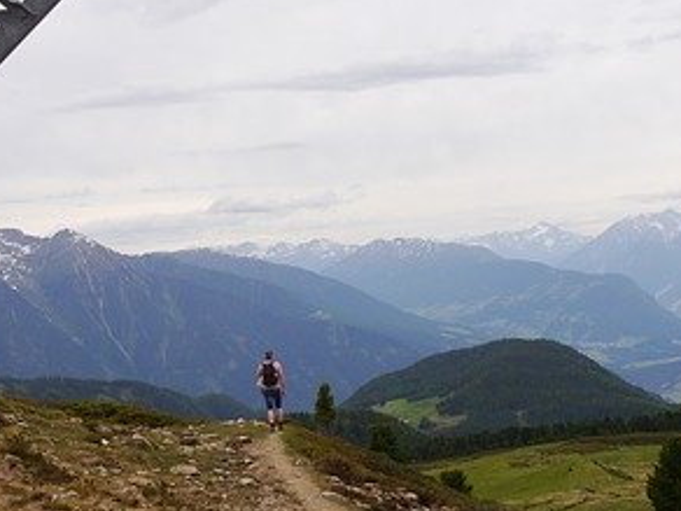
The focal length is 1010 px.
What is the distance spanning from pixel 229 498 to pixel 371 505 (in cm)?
462

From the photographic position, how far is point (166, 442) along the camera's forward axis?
37884mm

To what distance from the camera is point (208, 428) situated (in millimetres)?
41940

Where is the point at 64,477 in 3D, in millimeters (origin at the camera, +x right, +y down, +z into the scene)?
(-7357, 5921, 27307)

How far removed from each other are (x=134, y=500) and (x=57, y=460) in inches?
257

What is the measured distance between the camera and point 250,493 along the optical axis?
30.7 m

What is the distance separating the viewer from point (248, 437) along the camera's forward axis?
3877cm

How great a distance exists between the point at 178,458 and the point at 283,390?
4741 millimetres

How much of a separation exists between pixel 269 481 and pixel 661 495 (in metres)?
35.6

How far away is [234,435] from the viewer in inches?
1548

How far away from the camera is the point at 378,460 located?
135 ft

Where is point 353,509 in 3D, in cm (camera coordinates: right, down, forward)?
(40, 764, 3037)

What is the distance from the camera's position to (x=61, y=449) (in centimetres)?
3279

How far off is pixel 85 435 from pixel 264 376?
6759mm

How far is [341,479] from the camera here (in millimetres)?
34278

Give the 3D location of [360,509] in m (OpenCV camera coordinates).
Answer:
(0.61, 7.69, 30.55)

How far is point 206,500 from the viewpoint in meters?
28.6
